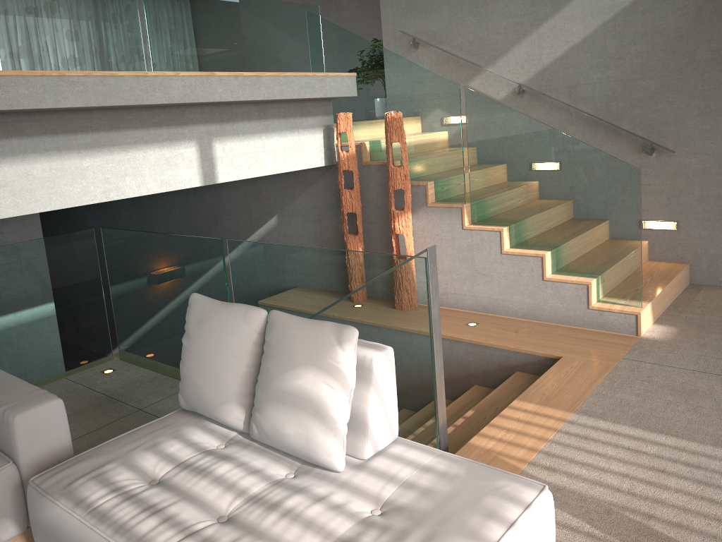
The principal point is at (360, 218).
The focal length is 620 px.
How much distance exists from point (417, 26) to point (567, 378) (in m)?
4.11

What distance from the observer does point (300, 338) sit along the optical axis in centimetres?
228

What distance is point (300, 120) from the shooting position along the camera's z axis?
5.21 metres

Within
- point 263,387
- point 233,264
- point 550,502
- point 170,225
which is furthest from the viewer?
point 170,225

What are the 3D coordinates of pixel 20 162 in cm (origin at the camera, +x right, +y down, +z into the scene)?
(-192, -31, 351)

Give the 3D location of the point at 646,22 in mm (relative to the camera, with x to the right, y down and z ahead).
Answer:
(2339, -1600, 5097)

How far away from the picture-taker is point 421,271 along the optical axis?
269cm

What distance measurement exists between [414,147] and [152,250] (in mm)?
2258

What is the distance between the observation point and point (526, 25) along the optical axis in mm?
5731

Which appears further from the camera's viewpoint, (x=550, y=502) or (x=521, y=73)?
(x=521, y=73)

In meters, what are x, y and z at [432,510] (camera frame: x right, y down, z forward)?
(0.22, 0.89, 1.90)

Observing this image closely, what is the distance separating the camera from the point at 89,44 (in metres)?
3.70

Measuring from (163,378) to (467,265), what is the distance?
2.39m

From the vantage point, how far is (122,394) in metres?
3.91

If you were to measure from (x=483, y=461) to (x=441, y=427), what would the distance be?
26 cm

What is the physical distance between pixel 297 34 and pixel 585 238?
2724mm

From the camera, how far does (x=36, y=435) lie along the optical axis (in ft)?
8.03

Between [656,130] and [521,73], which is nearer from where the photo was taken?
[656,130]

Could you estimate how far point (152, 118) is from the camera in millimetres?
4139

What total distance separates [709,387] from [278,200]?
403 cm

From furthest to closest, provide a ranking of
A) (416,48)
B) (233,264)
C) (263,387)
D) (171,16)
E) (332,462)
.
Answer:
(416,48) > (171,16) > (233,264) > (263,387) > (332,462)

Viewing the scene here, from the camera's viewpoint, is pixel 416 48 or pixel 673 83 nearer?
pixel 673 83

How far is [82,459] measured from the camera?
234cm
